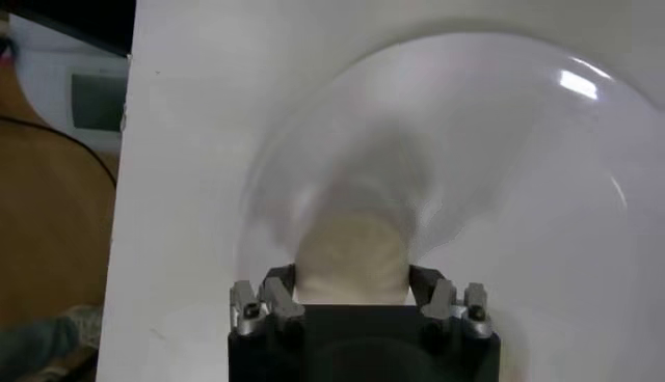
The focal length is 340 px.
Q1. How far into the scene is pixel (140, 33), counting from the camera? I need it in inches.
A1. Around 9.9in

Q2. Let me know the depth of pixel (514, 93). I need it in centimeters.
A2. Around 22.8cm

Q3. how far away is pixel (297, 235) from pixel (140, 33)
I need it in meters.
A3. Around 0.190m

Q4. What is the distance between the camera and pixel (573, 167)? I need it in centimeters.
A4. Around 23.7cm

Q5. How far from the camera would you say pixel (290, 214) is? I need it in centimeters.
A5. Around 24.3cm

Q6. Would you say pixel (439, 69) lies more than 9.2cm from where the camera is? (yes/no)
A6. Yes

